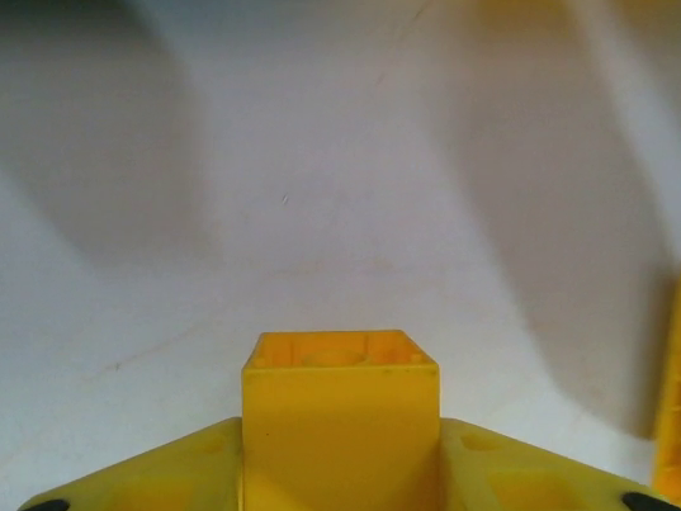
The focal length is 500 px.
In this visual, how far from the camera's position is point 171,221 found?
0.423 ft

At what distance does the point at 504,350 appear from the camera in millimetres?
137

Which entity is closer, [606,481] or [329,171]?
[606,481]

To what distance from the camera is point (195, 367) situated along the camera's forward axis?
0.421 ft

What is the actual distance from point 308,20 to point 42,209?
8.5cm

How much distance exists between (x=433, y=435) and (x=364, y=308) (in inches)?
2.21

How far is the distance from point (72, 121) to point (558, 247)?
13.4 centimetres

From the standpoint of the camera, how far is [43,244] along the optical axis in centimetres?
12.5

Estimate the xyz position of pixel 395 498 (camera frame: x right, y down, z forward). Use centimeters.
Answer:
(0.9, 3.9, 7.9)

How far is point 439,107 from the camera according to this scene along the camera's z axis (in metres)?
0.137

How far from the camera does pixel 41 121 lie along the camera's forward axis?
12.6cm

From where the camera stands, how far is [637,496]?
63 millimetres

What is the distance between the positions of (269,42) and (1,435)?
122 millimetres

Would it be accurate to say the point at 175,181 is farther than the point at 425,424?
Yes

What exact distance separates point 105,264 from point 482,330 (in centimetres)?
10.1

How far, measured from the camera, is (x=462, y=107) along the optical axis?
13.7 cm

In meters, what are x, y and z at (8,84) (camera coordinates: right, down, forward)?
(-0.085, -0.044, 0.126)

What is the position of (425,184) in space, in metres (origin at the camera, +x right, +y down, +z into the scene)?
(0.023, -0.019, 0.136)

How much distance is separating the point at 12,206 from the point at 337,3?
10.0 centimetres

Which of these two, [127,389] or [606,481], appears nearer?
[606,481]

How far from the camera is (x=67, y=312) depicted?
0.126 meters
